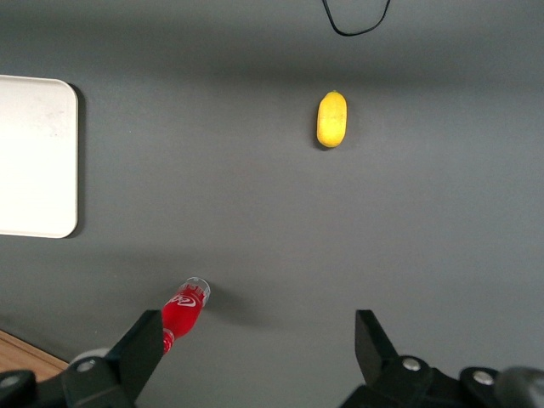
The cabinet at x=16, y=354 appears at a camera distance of 574 millimeters.
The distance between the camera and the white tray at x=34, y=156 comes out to 562 millimeters.
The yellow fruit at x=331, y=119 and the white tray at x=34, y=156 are 511 millimeters apart.
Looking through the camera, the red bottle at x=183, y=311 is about 473 millimeters away.
